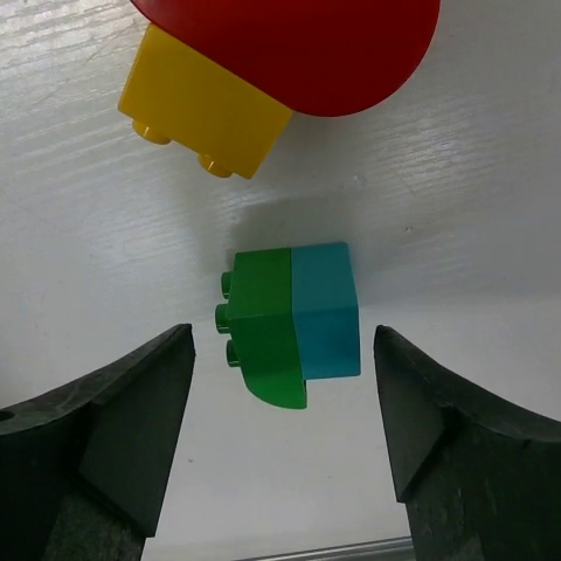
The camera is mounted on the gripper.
In image terms, the vertical direction the joined green-and-teal brick at (290,324) must move to reach the yellow brick at (202,109) is up.
In image coordinates, the yellow brick at (202,109) lies on the following side of the gripper: left.
Measured against the yellow brick at (202,109), the joined green-and-teal brick at (290,324) falls to the right in the image.
In this photo, the way the yellow brick at (202,109) must go, left or right, to reach the round-edged red brick at (290,47) is right.
The way the joined green-and-teal brick at (290,324) must go, vertically in the frame, to land at the round-edged red brick at (290,47) is up.
the depth move for the round-edged red brick at (290,47) to reach the joined green-and-teal brick at (290,324), relative to the camera, is farther
